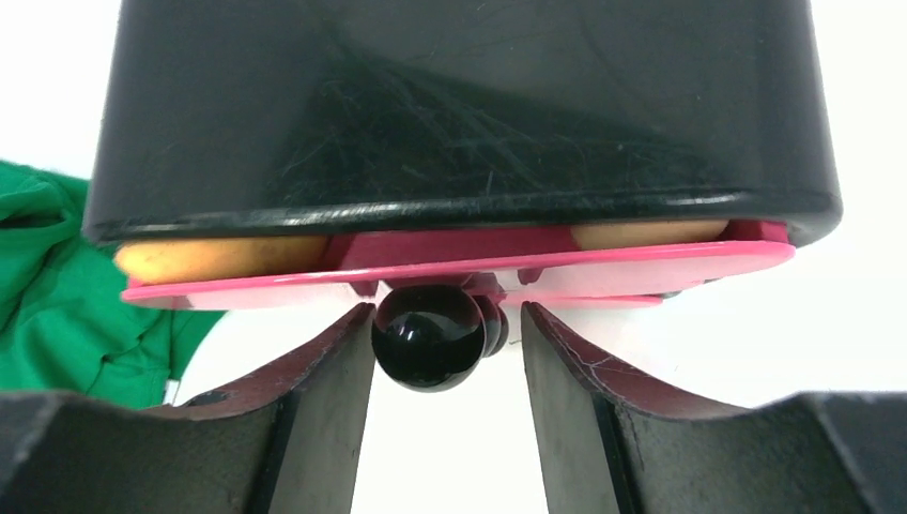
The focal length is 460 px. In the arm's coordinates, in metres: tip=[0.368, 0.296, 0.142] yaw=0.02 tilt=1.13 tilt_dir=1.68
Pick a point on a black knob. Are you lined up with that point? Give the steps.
Black knob: pixel (428, 341)
Going straight down, the gripper lands at: (446, 310)
Offset right in the picture ~ 0.002 m
Offset up in the picture ~ -0.011 m
Picture right, in the arm's axes = (cos(yaw), sin(yaw)) = (cos(0.02), sin(0.02)) = (1.000, 0.020)
Picture up, in the arm's axes = (-sin(yaw), cos(yaw)) = (-0.020, 1.000)
Move = offset right * picture right + offset up * picture up = 0.002 * (1.000, 0.020) + (-0.011) * (-0.020, 1.000) = (0.002, -0.011) m
New position = tip + move = (0.368, 0.296) + (0.002, -0.011) = (0.370, 0.285) m
Distance to move = sqrt(0.002**2 + (-0.011)**2) = 0.011 m
Lined up (within 0.02 m)? 0.011 < 0.02, so yes
